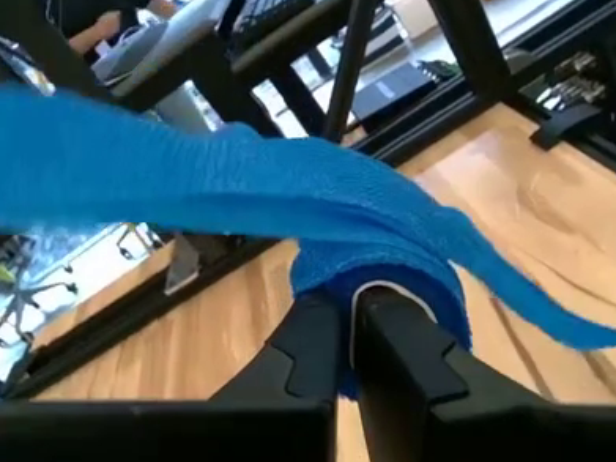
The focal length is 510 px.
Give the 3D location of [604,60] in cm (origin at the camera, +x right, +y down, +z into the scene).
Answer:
(31.4, -18.1, 54.6)

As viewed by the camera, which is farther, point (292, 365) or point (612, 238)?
point (612, 238)

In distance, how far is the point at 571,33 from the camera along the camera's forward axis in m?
0.535

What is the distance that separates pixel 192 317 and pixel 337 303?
52.6 centimetres

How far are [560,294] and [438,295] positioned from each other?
0.279m

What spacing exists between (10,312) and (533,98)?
11.667 feet

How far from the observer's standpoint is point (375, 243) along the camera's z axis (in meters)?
0.110

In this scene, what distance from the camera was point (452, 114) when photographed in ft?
1.794

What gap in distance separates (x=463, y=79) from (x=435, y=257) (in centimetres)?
50.0

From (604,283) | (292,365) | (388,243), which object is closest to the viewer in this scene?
(292,365)

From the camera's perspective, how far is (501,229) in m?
0.411

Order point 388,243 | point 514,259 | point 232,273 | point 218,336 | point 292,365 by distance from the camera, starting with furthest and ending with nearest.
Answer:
point 232,273, point 218,336, point 514,259, point 388,243, point 292,365

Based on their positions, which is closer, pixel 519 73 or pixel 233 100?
pixel 519 73

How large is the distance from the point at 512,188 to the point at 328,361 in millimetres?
407

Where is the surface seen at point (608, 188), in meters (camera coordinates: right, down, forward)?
(0.221, -0.031, 0.380)

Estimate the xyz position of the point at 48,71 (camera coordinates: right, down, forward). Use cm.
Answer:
(-27.3, -16.7, 51.7)

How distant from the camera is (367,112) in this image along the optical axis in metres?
0.625

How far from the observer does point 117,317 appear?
0.673m

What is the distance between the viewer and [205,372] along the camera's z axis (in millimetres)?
507

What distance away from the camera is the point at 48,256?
3.370 m

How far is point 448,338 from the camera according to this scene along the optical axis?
0.080 m

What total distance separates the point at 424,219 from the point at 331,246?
2.5 cm

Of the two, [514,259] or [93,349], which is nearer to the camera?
[514,259]
